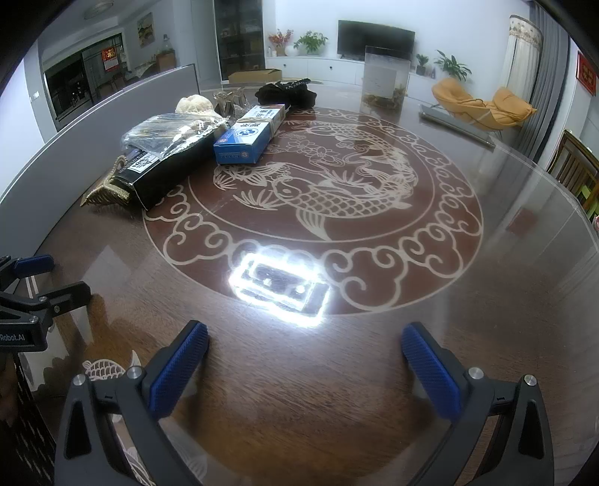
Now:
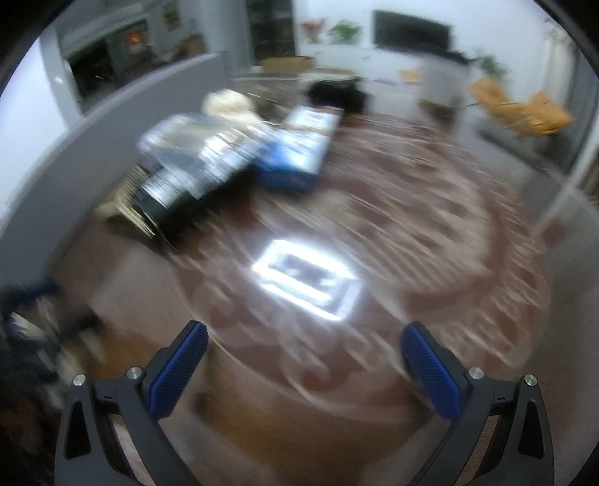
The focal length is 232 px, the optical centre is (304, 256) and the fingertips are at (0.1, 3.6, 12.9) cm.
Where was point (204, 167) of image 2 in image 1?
[173, 147]
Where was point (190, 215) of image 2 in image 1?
[162, 187]
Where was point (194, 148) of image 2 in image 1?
[165, 134]
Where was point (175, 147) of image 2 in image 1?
[150, 135]
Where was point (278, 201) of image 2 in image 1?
[232, 173]
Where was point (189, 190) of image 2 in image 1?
[162, 163]
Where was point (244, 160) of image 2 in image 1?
[205, 141]
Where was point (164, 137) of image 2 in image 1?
[141, 129]
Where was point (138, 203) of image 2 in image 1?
[121, 176]
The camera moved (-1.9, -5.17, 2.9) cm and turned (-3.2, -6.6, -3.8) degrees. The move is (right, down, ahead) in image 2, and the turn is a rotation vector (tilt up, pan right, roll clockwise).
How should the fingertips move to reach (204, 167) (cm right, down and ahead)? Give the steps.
In image 1: (173, 147)
Lens distortion: too large to triangulate
Depth by eye ≈ 13.8 cm
Right of the camera ≈ -6.7 cm
Down from the camera ≈ -6.0 cm
From the fingertips = (right, down, depth) - fingertips = (-6.7, -6.0, 13.8) - (0.1, 3.6, 12.9) = (-6.8, -9.6, 0.9) cm
If I closed now, would that point be between the fingertips? no
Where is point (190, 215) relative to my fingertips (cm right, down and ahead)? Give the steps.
In image 1: (162, 187)
Lens distortion: too large to triangulate
Depth by eye ≈ 16.1 cm
Right of the camera ≈ -8.7 cm
Down from the camera ≈ -3.2 cm
From the fingertips = (right, down, depth) - fingertips = (-8.7, -3.2, 16.1) - (0.1, 3.6, 12.9) = (-8.8, -6.8, 3.2) cm
If I closed now, would that point be between the fingertips? no
